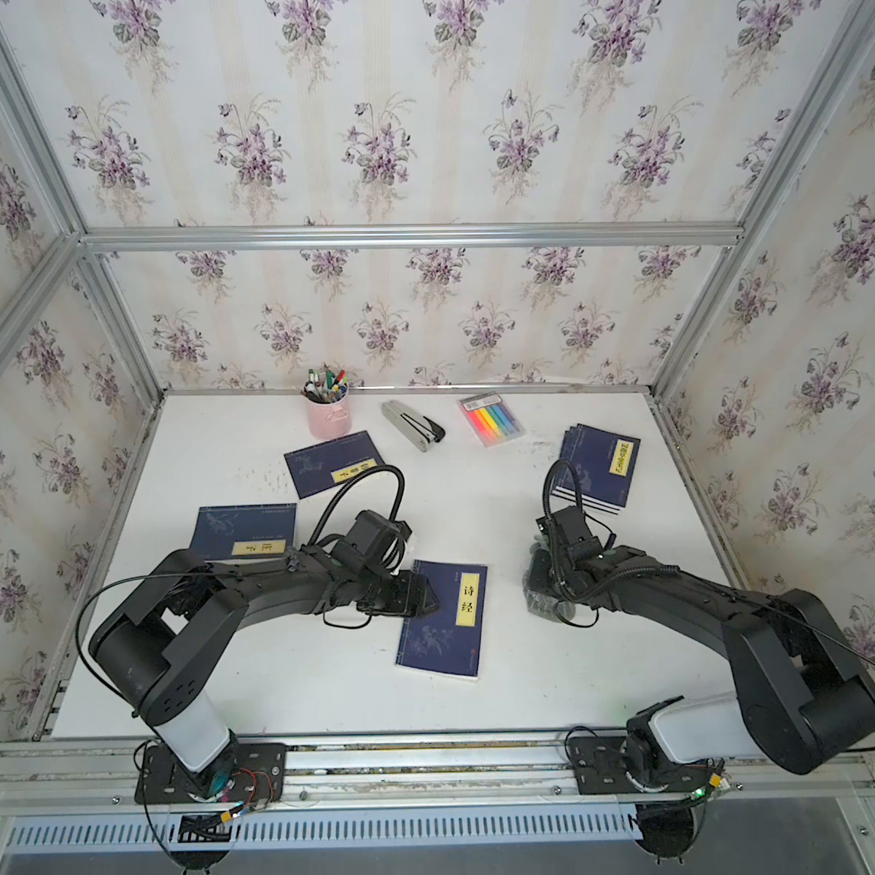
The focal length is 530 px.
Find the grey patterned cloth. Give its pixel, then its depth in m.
(540, 604), 0.901 m
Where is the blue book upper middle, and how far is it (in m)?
(605, 459), 1.082 m
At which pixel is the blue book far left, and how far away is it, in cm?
(227, 533), 98.4 cm
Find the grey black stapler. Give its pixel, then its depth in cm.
(421, 436), 112.0 cm
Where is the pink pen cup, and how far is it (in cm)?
(329, 423), 108.1 cm
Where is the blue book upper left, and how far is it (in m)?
(318, 468), 1.086 m
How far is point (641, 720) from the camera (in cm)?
66.6
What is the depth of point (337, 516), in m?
0.75
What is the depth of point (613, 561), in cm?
66.1
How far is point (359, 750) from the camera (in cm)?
78.1
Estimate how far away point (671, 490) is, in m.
1.08
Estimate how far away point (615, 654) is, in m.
0.86
